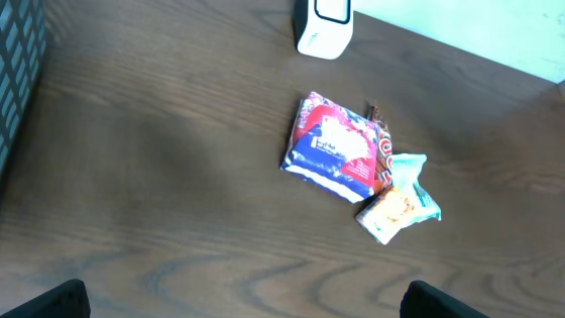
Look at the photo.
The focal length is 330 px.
how far in front of the tool tip is the purple-and-red packet, along the approach
Around 35.6 centimeters to go.
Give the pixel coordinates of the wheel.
The camera can't see the wheel from here.
